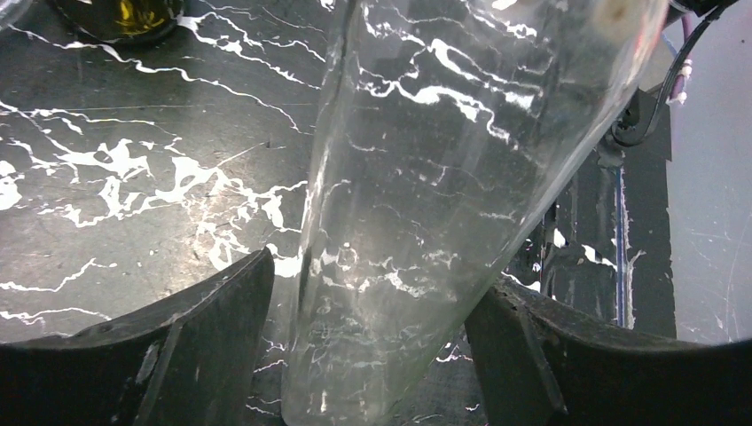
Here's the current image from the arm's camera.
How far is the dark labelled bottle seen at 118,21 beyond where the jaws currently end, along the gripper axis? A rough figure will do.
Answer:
0.13 m
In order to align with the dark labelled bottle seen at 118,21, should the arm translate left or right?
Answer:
Left
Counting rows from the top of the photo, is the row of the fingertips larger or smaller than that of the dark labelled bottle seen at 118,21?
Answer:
Larger
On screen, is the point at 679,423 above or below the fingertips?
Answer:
Below
